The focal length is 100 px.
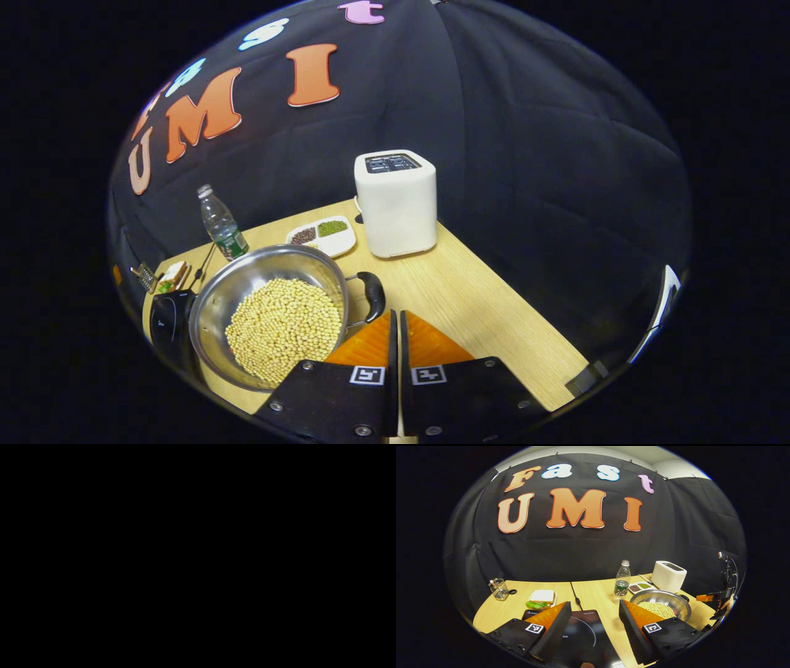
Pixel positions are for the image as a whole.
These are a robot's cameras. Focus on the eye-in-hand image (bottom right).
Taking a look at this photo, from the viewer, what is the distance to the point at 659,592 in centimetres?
34.4

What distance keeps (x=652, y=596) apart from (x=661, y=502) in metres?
0.915

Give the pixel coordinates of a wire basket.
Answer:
(498, 589)

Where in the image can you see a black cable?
[577, 601]

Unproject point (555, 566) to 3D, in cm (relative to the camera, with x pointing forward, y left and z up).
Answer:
(59.7, 22.9, -7.0)

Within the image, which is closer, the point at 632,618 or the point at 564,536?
the point at 632,618

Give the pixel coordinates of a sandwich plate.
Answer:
(542,599)

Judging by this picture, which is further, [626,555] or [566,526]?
[626,555]

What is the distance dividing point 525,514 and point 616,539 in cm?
62.4

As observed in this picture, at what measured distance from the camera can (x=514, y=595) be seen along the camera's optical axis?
0.393 meters

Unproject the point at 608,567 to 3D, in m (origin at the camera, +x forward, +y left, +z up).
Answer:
(0.681, -0.105, -0.085)

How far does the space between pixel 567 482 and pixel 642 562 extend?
860 mm

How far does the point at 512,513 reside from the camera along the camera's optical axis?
0.451 m

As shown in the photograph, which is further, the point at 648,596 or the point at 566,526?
the point at 566,526

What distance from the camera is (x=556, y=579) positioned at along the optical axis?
0.624m

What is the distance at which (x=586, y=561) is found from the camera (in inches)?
25.02

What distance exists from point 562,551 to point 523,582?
14.06 inches

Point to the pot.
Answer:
(683, 604)

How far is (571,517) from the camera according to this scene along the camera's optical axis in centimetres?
54.5

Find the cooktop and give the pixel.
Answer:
[580, 635]

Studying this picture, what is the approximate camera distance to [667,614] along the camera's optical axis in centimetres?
24.2

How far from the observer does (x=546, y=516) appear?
50.4 centimetres
